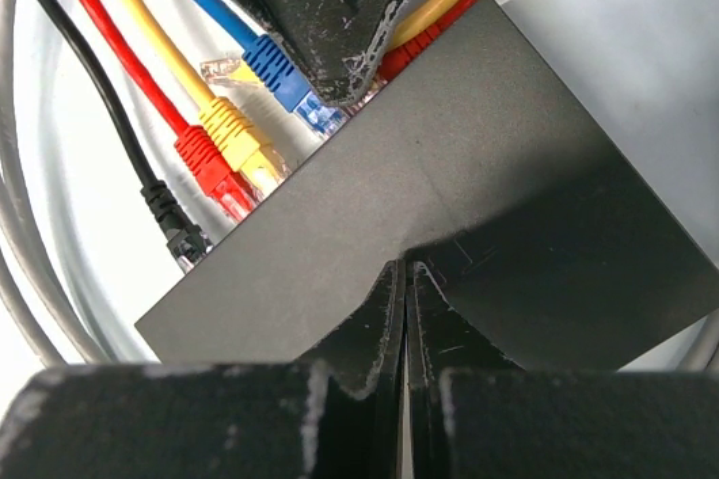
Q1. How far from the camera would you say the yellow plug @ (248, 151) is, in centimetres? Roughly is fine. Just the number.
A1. 16

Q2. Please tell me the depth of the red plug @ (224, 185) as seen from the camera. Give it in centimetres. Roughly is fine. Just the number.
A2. 17

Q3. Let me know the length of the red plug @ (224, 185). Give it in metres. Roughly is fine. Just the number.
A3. 0.03

